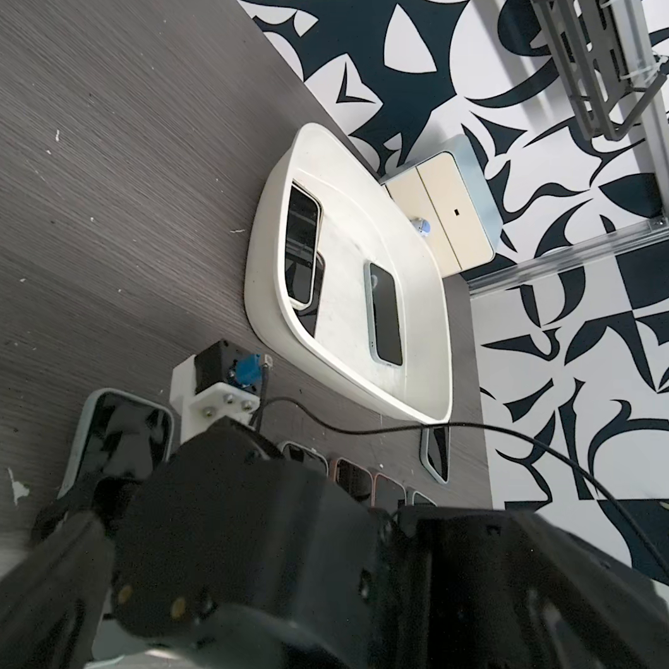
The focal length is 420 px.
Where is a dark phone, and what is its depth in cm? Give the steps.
Position in the image: (385, 309)
Opposite edges: (381, 267), (388, 363)
Apparent size = √((388 - 381)² + (363 - 267)²) = 96 px
Real size ≈ 14.4 cm
Depth = focal length · real size / apparent size = 420 · 14.4 / 96 = 63.0 cm
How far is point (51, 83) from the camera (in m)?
0.348
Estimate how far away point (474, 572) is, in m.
0.131
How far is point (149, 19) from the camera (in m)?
0.453
